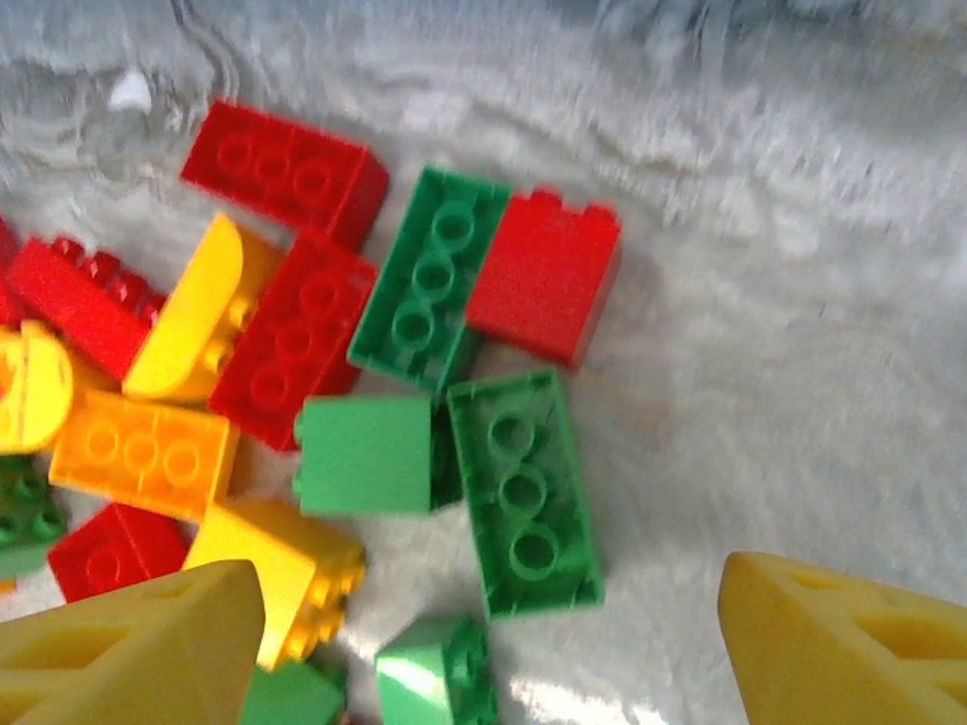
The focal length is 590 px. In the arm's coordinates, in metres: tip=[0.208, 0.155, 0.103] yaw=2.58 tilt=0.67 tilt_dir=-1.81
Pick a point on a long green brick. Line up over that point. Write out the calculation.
Long green brick: pixel (526, 491)
Where the gripper would land: (553, 539)
Error right in the picture ≈ -0.008 m
Error up in the picture ≈ 0.013 m
Picture right, in the arm's axes = (cos(yaw), sin(yaw)) = (cos(2.58), sin(2.58)) = (-0.846, 0.533)
Picture up, in the arm's axes = (-sin(yaw), cos(yaw)) = (-0.533, -0.846)
Move = error right * picture right + error up * picture up = -0.008 * (-0.846, 0.533) + 0.013 * (-0.533, -0.846) = (0.000, -0.015) m
New position = tip + move = (0.208, 0.155) + (0.000, -0.015) = (0.208, 0.140) m
Length of the move = sqrt(0.000^2 + (-0.015)^2) = 0.015 m
Lined up before the move (within 0.02 m)? 0.015 < 0.02, so yes
